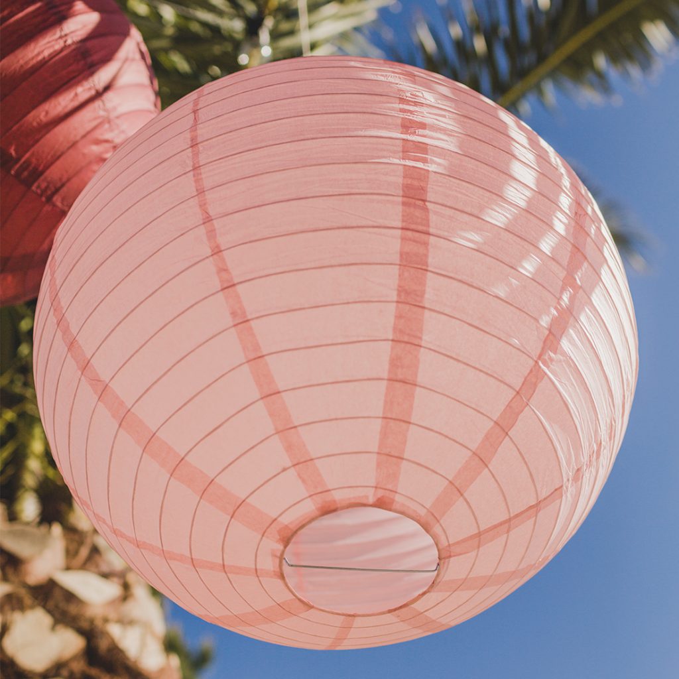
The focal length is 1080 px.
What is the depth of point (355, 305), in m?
0.571
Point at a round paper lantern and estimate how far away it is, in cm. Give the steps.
Pixel: (336, 355)
Endpoints: (38, 321), (633, 383)
Size in the image = sqrt((633 - 38)**2 + (383 - 321)**2) = 598 px
Actual size ~ 33.6 cm
Distance from the camera = focal length * actual size / size in the image = 1080 * 33.6 / 598 = 60.7 cm
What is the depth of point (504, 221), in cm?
60.1
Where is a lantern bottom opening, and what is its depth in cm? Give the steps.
Pixel: (360, 561)
Endpoints: (281, 565), (437, 556)
Size in the image = sqrt((437 - 281)**2 + (565 - 556)**2) = 156 px
Actual size ~ 10.2 cm
Distance from the camera = focal length * actual size / size in the image = 1080 * 10.2 / 156 = 70.6 cm
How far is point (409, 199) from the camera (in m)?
0.588
